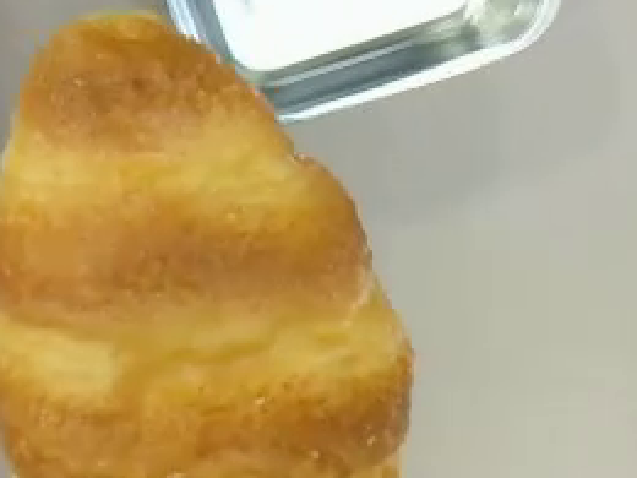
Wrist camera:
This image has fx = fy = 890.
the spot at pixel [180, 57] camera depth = 4.1 inches
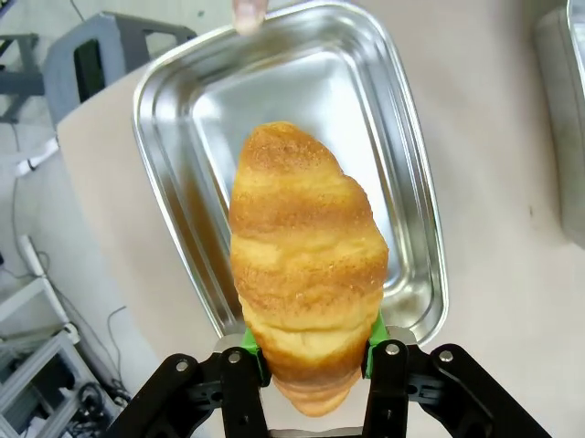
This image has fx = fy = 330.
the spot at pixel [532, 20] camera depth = 5.9 inches
